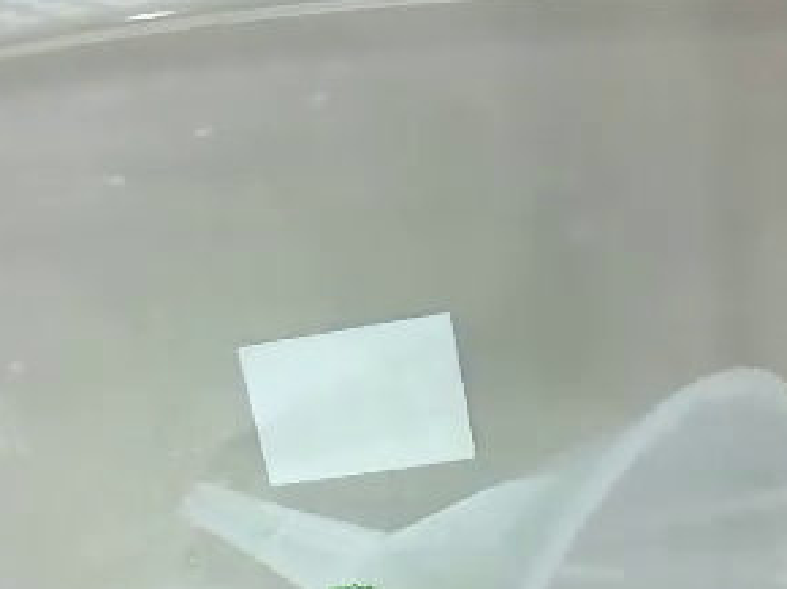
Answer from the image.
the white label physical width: 3.6 centimeters
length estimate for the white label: 5.1 centimeters
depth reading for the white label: 23.1 centimeters
